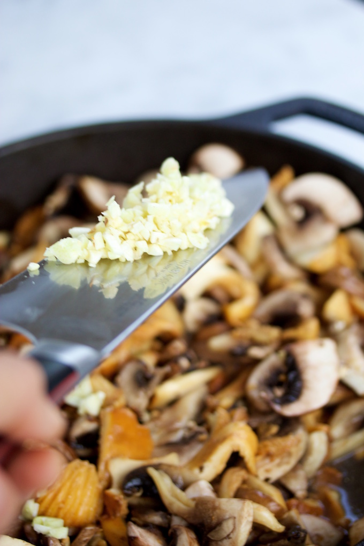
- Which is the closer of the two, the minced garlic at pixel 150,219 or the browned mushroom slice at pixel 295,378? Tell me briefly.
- I'd say the minced garlic.
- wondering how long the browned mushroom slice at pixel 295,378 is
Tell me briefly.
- Somewhere around 4.1 cm.
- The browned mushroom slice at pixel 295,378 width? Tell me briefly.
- Roughly 2.8 cm.
